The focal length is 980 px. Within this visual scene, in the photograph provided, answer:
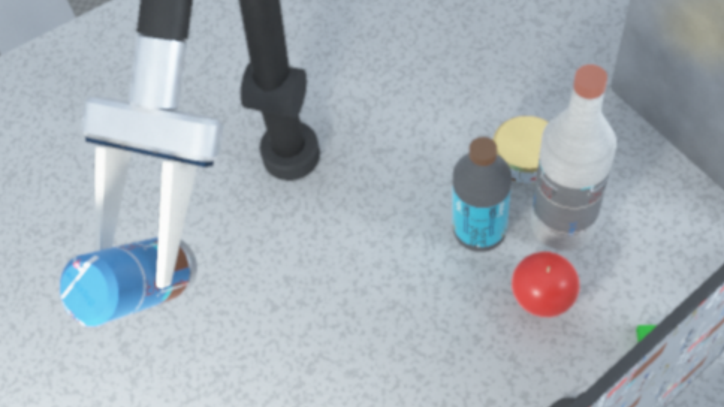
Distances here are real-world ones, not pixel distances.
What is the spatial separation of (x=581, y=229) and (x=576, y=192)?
9.3cm

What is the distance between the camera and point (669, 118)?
4.087ft

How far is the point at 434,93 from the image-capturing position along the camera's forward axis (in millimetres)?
1341

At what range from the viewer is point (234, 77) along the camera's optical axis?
1383mm

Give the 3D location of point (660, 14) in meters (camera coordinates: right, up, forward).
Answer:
(0.335, 0.215, 1.135)

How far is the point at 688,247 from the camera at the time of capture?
1.21 metres

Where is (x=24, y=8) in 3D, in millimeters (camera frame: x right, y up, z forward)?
(-699, 404, 1945)

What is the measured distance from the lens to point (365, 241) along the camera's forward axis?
4.066ft

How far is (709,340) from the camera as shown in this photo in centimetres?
88.2

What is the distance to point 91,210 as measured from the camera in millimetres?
1292

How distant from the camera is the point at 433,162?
4.227 ft
